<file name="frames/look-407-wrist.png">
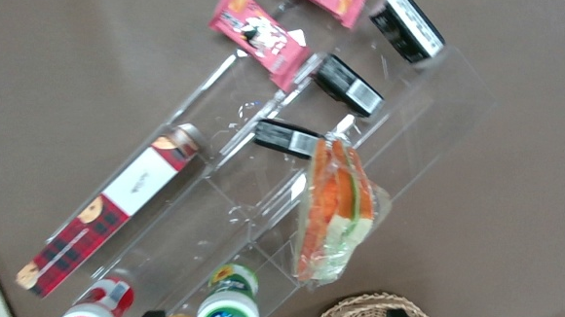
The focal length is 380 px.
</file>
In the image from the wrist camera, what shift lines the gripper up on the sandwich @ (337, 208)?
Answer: right 3.6cm, then up 1.6cm
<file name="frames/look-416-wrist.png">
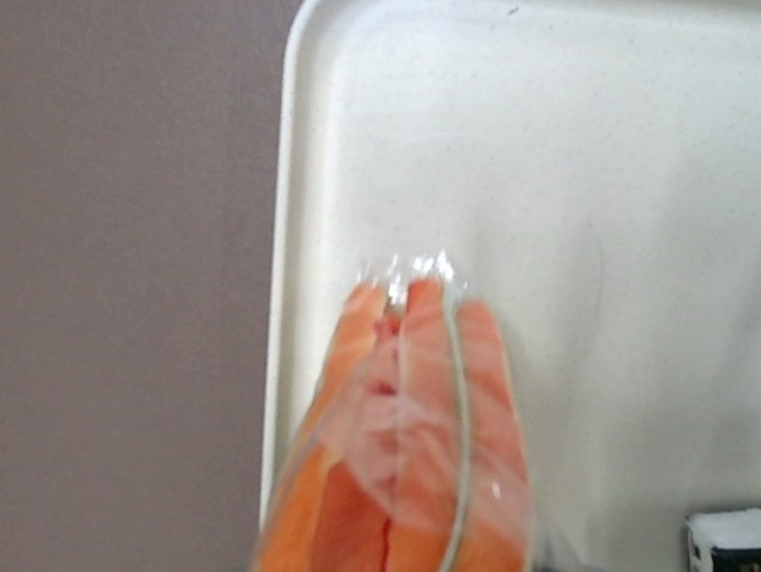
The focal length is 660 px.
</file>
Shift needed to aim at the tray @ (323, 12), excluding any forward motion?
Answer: left 2.9cm, then up 12.8cm
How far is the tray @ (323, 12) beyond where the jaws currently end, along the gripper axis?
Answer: ~3.8cm
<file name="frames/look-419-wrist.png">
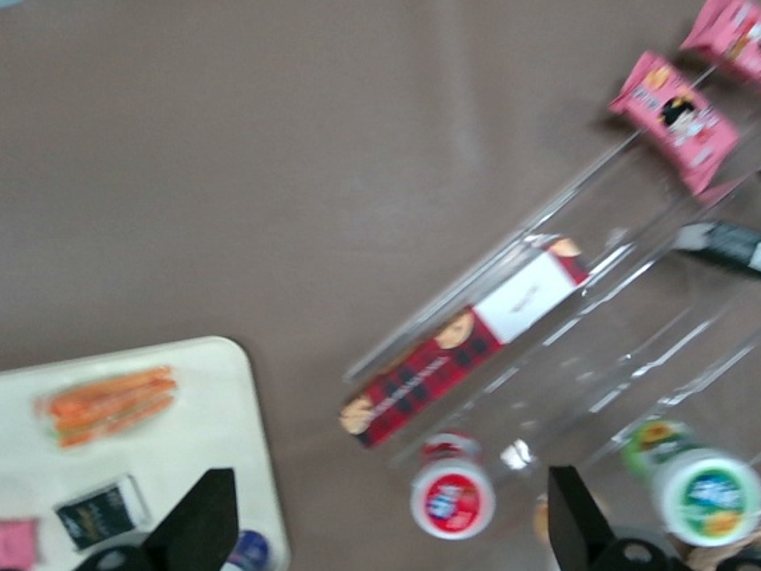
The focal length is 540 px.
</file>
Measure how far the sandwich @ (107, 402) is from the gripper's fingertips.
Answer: ~44.9cm
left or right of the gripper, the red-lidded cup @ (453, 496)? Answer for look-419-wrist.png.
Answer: right
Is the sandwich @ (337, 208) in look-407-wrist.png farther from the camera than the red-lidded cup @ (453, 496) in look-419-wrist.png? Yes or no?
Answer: no
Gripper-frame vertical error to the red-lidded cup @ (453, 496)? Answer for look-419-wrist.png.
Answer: down 12.4cm
